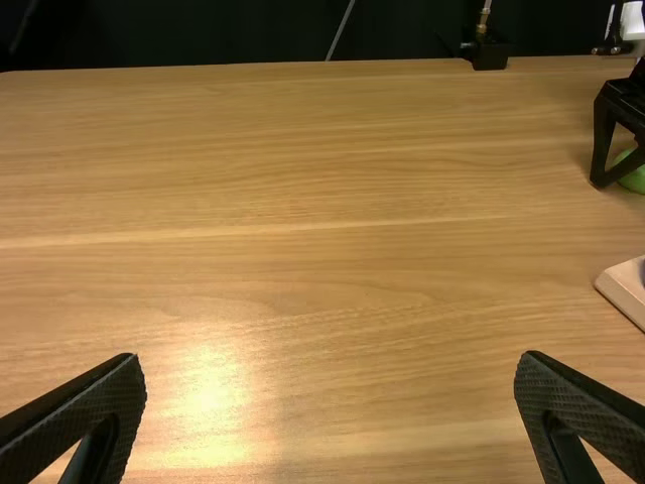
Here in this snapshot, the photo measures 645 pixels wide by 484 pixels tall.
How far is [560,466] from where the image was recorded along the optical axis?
67 mm

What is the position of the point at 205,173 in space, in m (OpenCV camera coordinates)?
(-0.111, -0.061, 0.362)

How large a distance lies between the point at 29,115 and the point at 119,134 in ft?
0.417

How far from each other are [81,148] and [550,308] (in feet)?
1.439

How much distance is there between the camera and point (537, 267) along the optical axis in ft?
0.918

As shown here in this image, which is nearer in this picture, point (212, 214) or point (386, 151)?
point (212, 214)

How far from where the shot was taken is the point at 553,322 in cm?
24.6

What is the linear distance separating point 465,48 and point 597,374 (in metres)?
0.491

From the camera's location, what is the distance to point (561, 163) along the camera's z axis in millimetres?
377

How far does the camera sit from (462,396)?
211mm

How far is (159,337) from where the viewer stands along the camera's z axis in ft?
0.780

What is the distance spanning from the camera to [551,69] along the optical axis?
55.1cm

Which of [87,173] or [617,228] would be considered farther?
[87,173]

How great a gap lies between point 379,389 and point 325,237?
0.125 metres

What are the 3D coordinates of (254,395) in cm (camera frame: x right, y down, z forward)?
(-3.9, 8.4, 21.2)

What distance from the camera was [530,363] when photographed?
7.6cm

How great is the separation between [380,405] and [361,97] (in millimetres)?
377

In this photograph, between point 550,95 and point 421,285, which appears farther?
point 550,95

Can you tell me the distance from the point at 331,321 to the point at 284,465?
8.6 cm

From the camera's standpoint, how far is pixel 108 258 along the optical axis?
0.285m

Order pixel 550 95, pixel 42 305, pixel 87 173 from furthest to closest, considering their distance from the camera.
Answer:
pixel 550 95 → pixel 87 173 → pixel 42 305

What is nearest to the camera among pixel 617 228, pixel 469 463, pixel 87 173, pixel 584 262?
pixel 469 463

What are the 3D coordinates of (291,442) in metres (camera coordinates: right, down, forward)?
(-0.017, 0.101, 0.195)
